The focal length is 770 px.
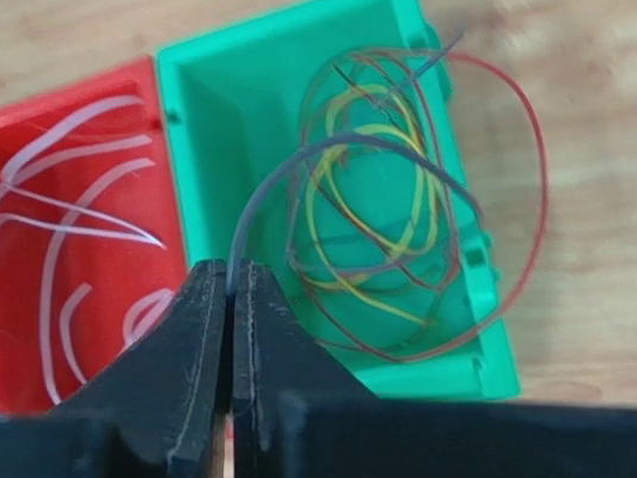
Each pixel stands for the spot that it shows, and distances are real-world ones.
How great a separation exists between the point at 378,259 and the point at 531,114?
10.0 cm

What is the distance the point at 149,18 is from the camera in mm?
444

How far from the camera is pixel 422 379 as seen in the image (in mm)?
334

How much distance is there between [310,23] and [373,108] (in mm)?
63

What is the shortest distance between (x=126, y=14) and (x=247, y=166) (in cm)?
13.3

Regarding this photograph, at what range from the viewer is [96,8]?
0.46 metres

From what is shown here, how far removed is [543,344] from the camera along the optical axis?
0.36 meters

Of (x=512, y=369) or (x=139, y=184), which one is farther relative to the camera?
(x=139, y=184)

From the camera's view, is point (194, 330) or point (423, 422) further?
point (194, 330)

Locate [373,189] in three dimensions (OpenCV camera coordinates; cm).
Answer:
(2.6, -2.5, 39.0)

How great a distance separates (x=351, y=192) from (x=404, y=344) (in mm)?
80

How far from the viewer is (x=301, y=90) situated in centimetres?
39.3

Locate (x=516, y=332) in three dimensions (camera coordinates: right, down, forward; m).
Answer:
(0.089, 0.042, 0.367)

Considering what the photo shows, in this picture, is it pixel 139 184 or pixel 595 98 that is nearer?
pixel 595 98

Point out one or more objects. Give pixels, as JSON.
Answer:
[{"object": "dark wire", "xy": [256, 200]}]

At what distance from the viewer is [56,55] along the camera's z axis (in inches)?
18.10

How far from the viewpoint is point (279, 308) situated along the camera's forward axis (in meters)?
0.12

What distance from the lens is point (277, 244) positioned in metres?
0.40
